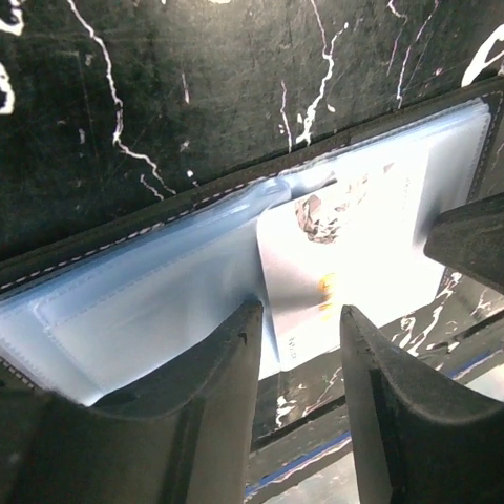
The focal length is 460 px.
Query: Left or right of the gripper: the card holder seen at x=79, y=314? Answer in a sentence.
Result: To bring the tool in line with the card holder seen at x=79, y=314, nudge it left.
